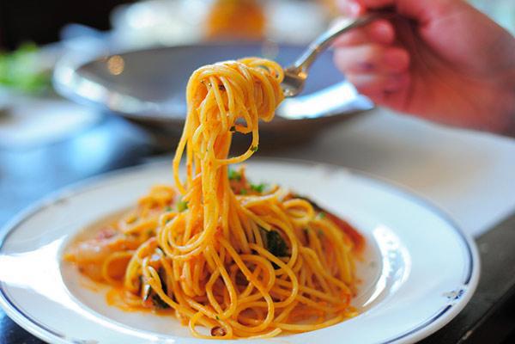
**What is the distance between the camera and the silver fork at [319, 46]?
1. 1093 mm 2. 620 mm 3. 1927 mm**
2. 620 mm

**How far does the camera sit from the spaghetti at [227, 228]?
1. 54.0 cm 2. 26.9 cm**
1. 54.0 cm

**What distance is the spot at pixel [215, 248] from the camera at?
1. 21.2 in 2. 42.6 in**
1. 21.2 in

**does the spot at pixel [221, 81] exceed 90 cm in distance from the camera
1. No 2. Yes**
1. No

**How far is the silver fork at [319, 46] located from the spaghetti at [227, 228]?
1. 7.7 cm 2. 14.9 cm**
2. 14.9 cm

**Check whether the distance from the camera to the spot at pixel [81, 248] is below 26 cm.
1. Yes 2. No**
2. No

